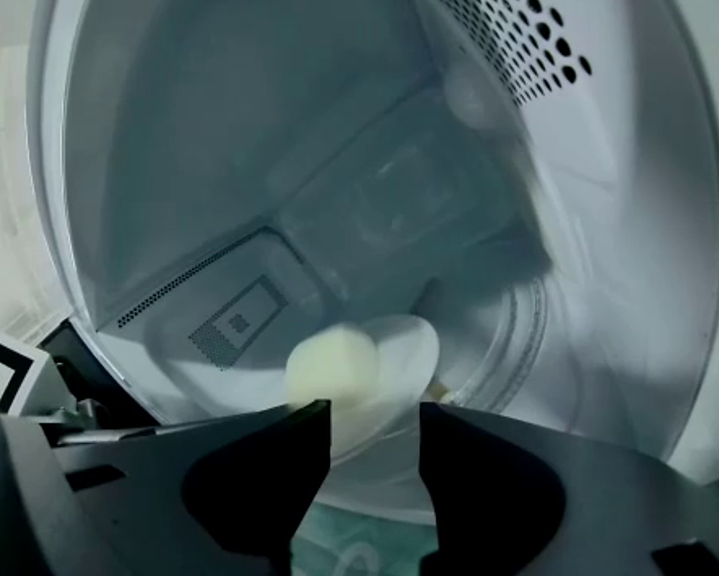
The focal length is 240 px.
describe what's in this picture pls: A wrist camera view past two dark gripper jaws into a white, appliance-like cavity with perforated panels, where a pale yellowish lump sits by a whitish rounded dish-like object.
How far away from the viewer does the point at <176, 337> sit in meters? 0.213 metres
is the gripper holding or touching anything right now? It doesn't appear to be holding anything; its jaws are open.
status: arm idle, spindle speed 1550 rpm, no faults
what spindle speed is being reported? 1550 rpm
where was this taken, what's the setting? Inside a white appliance-like cavity
